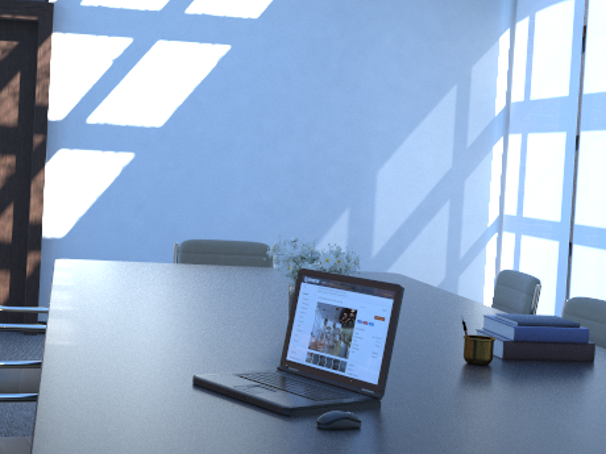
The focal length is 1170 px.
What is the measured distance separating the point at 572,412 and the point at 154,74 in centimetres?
632

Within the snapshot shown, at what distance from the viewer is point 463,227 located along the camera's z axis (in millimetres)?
9196

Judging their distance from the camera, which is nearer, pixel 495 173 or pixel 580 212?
pixel 580 212

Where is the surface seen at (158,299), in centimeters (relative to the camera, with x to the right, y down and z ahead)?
(-55, 28, 447)

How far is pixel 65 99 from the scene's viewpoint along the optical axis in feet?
28.0

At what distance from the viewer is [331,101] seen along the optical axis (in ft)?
29.3

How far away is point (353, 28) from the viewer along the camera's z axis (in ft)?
29.3

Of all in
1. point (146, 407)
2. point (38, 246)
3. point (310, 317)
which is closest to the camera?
point (146, 407)

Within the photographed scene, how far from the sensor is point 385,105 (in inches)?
355

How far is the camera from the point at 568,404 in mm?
2872

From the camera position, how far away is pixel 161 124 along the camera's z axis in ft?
28.5

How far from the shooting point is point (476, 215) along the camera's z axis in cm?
921

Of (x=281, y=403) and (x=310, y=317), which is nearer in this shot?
(x=281, y=403)

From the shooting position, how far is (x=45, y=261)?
28.1 ft

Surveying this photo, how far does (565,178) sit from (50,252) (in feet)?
12.3

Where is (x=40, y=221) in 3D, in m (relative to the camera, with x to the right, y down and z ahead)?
(-1.92, -0.04, 8.46)

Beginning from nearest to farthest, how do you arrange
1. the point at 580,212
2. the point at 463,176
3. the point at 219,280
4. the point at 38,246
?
the point at 219,280, the point at 580,212, the point at 38,246, the point at 463,176

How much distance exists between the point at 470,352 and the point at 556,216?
500 centimetres

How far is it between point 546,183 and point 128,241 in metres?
3.08

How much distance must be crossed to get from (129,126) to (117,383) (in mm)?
6030

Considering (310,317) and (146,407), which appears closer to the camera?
(146,407)

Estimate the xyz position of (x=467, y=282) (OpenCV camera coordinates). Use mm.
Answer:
(1285, 433, 9237)

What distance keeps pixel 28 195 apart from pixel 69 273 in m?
3.50
